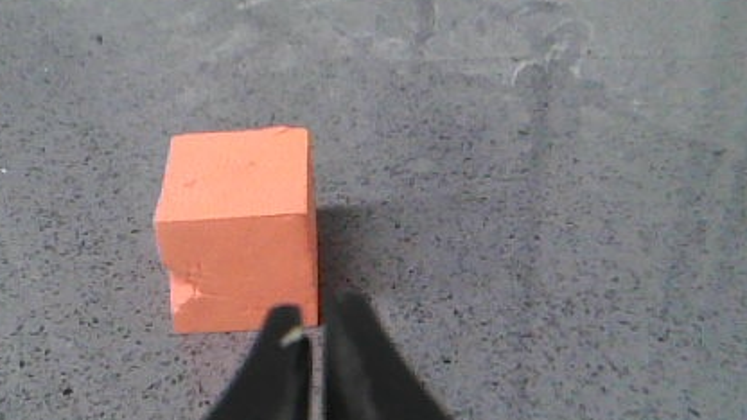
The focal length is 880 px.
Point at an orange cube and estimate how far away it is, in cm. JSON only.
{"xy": [236, 218], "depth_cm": 33.3}
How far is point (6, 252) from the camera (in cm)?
42.2
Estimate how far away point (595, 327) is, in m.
0.358
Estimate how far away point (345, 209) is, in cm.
43.0
